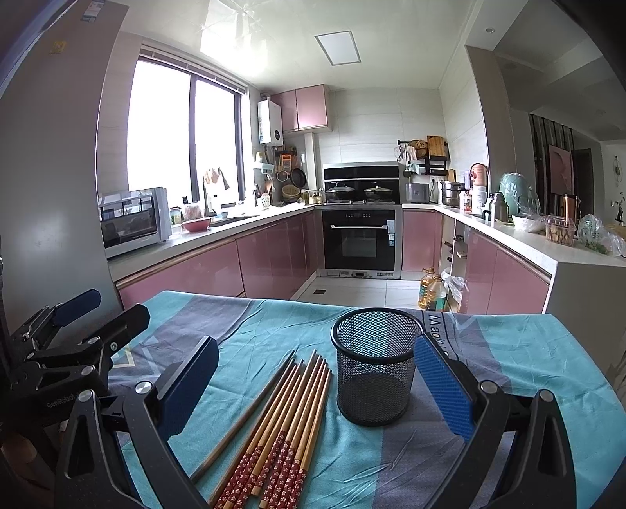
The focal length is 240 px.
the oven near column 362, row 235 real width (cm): 81.3
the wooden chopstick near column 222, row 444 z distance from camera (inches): 7.1
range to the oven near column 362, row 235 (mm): 2432
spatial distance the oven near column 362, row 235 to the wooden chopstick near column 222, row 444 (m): 2.386
